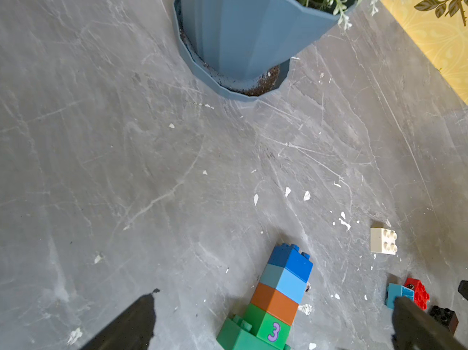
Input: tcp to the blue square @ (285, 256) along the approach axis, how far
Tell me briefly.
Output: 4.5 inches forward.
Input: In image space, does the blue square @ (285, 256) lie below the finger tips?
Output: No.
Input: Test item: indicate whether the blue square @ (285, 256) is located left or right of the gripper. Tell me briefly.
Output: Right!
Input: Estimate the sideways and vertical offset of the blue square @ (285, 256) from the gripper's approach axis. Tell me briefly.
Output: You'd move 0.6 inches right and 3.4 inches down.
